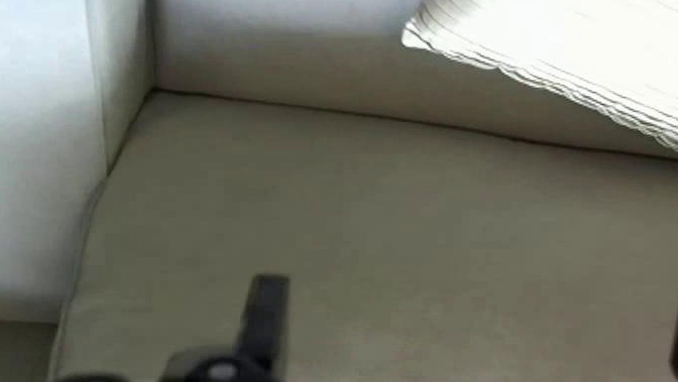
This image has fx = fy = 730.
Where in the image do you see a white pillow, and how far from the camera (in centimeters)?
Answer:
x=606, y=4, 64.7 cm
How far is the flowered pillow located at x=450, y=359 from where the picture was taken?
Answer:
Not in this picture
